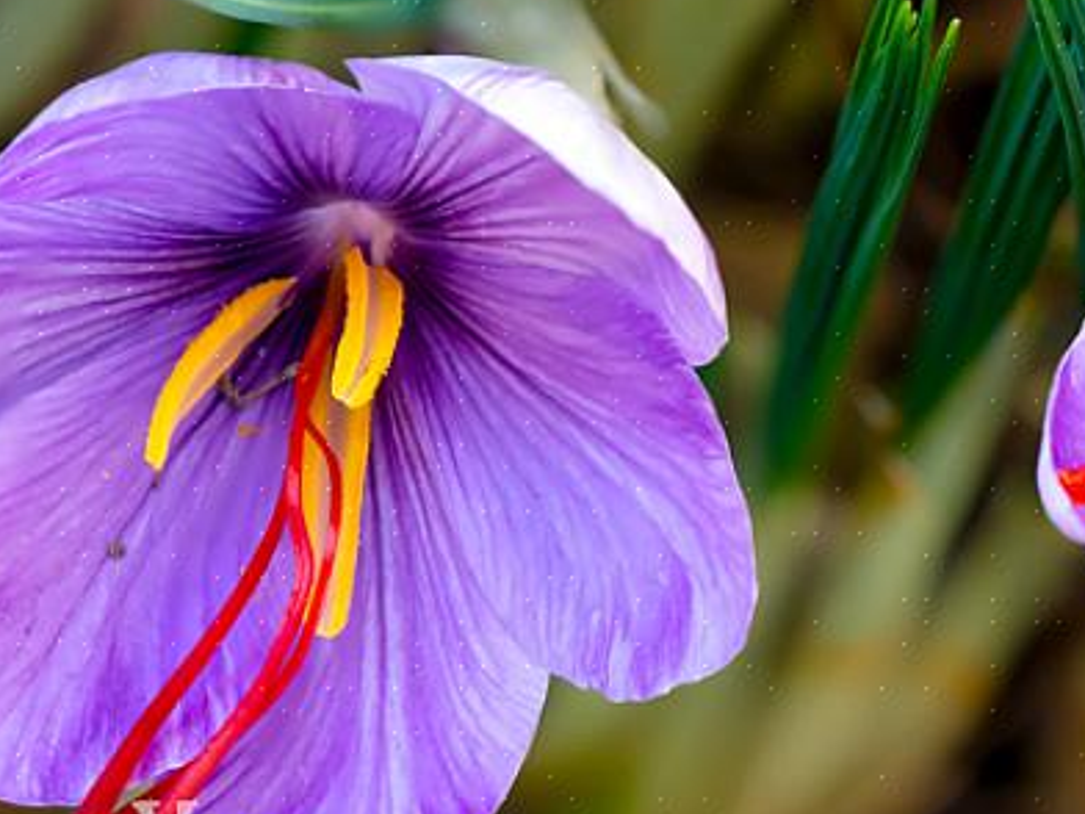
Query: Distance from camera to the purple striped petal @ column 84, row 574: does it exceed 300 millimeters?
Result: Nope
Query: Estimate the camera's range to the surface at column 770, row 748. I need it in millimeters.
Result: 252
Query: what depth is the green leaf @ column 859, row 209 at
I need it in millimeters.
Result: 216
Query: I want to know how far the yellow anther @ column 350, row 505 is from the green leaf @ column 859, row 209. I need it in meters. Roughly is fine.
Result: 0.04
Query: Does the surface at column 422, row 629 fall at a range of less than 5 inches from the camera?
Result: Nope
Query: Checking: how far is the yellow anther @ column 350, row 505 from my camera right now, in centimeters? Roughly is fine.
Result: 20
